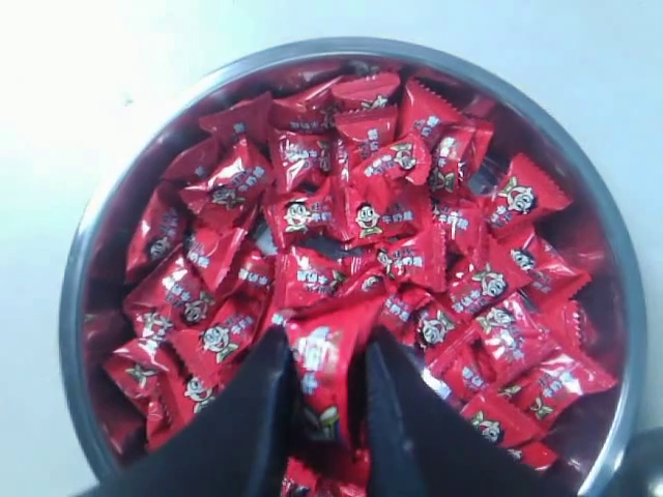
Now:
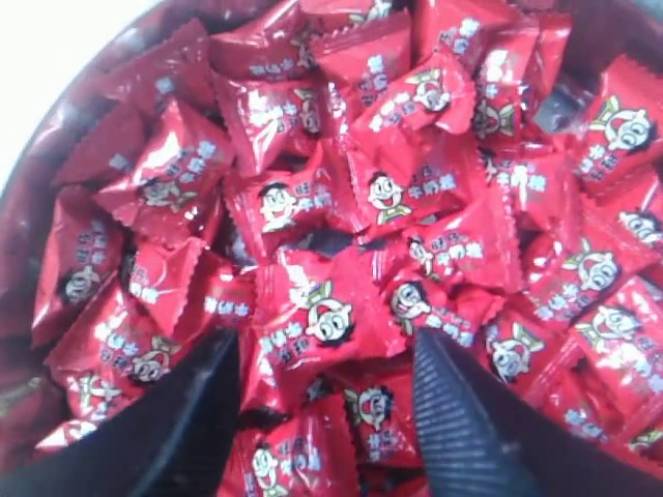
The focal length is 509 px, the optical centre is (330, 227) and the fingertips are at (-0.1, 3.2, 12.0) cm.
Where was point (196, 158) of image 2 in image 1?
[251, 176]
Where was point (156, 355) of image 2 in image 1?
[200, 304]
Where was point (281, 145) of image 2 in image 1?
[304, 176]
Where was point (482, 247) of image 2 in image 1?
[423, 260]
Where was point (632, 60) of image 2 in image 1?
[526, 157]
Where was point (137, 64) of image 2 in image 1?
[229, 113]
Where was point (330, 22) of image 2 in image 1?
[349, 104]
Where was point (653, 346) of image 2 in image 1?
[518, 332]
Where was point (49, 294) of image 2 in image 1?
[139, 251]
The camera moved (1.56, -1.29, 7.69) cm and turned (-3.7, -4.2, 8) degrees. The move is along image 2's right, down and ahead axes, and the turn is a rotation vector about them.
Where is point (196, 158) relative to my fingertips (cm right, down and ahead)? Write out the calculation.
In image 1: (251, 176)
Lens distortion: small
Corrected for the turn = (251, 176) rotated by (3.7, 4.2, -8) degrees = (280, 152)
Shift in x = 280 - 196 = 84 px
Pixels from centre = 280 - 330 = -50 px
Depth = (focal length × move right - pixels from centre × move ahead) / shift = (509 × 1.56 - (-50) × 7.69) / 84 = (794.04 - (-384.5)) / 84 = 1178.54 / 84 = 14.0 cm
Right of the camera = (x - centre x) × depth / focal length = (196 - 330) × 14.0 / 509 = -3.7 cm
Down from the camera = (y - centre y) × depth / focal length = (158 - 227) × 14.0 / 509 = -1.9 cm
Offset = (right, down, depth) - fingertips = (-3.7, -1.9, 14.0) - (-0.1, 3.2, 12.0) = (-3.6, -5.1, 2.0) cm
Between the fingers? no
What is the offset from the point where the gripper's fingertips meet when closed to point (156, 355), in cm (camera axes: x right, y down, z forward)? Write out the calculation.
In image 1: (200, 304)
Lens distortion: small
Corrected for the turn = (200, 304) rotated by (3.7, 4.2, -8) degrees = (249, 284)
Shift in x = 249 - 156 = 93 px
Pixels from centre = 249 - 330 = -81 px
Depth = (focal length × move right - pixels from centre × move ahead) / shift = (509 × 1.56 - (-81) × 7.69) / 93 = (794.04 - (-622.89)) / 93 = 1416.93 / 93 = 15.2 cm
Right of the camera = (x - centre x) × depth / focal length = (156 - 330) × 15.2 / 509 = -5.2 cm
Down from the camera = (y - centre y) × depth / focal length = (355 - 227) × 15.2 / 509 = 3.8 cm
Offset = (right, down, depth) - fingertips = (-5.2, 3.8, 15.2) - (-0.1, 3.2, 12.0) = (-5.1, 0.6, 3.2) cm
Between the fingers? no
